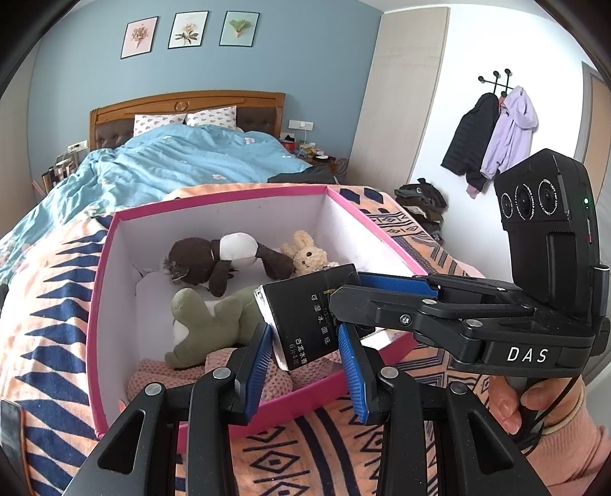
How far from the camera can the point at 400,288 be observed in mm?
141

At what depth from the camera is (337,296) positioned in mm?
117

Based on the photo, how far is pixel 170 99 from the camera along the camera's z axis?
1.28 metres

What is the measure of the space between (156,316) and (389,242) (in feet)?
0.93

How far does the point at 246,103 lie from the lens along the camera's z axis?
1561 millimetres

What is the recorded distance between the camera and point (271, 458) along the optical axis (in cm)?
15.4

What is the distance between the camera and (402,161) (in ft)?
5.61

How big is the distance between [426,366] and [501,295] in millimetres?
182

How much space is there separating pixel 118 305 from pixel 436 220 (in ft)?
5.69

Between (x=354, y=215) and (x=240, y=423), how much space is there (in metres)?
0.27

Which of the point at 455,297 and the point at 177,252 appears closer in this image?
the point at 455,297

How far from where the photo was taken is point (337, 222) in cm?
32.7

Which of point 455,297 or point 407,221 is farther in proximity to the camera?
point 407,221

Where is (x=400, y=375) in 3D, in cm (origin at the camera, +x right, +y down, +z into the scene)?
(3.3, 3.8, 7.4)

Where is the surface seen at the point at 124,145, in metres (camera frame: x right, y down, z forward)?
(-1.287, -0.875, 1.109)

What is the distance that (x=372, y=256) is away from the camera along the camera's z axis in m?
0.28

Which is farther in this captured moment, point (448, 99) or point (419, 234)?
point (448, 99)
